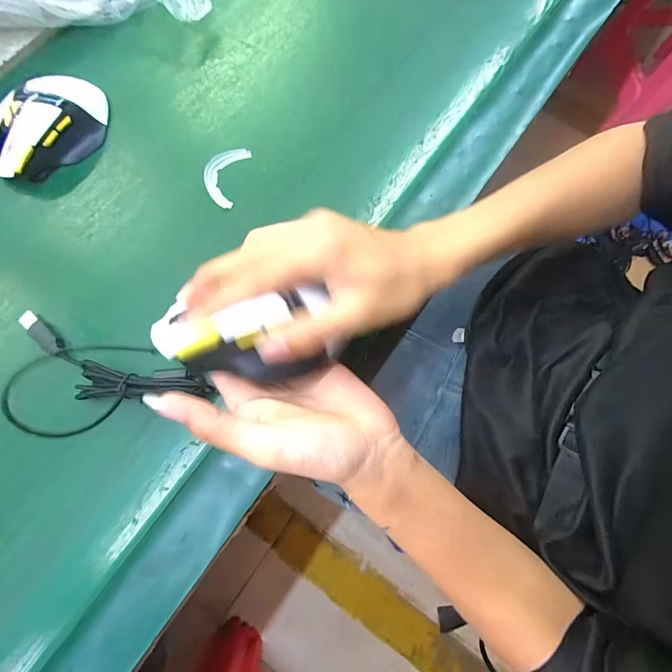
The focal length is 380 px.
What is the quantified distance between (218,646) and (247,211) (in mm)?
915

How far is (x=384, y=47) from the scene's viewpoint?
0.422m

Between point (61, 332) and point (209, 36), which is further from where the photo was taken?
point (209, 36)

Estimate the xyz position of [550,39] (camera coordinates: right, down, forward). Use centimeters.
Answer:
(22.5, -31.1, 39.8)

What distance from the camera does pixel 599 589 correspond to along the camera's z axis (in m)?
0.265

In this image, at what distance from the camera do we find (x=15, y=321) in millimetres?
313

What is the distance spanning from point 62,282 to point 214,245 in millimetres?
133

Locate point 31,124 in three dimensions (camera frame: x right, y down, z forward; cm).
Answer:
(-25.8, -17.9, 32.1)

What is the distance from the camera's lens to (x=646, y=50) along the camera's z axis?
126.5 centimetres

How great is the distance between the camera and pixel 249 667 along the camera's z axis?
805 millimetres

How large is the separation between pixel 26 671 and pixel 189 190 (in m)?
0.379

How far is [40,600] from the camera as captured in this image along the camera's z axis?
269 mm

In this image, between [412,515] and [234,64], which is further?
[234,64]

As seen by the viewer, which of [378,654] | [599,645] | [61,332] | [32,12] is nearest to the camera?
[599,645]

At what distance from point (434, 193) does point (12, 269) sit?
1.243ft

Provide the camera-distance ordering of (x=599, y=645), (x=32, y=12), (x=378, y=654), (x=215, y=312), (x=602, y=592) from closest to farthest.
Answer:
(x=215, y=312) → (x=599, y=645) → (x=602, y=592) → (x=32, y=12) → (x=378, y=654)

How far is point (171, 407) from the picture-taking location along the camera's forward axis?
0.190m

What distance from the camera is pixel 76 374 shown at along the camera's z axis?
297 mm

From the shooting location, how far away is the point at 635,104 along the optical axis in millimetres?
1082

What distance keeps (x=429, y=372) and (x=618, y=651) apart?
0.227m

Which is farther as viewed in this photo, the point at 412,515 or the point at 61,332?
the point at 61,332

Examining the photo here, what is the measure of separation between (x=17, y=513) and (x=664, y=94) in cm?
158.2

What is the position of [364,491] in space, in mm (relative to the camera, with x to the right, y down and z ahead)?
(17, 90, 220)
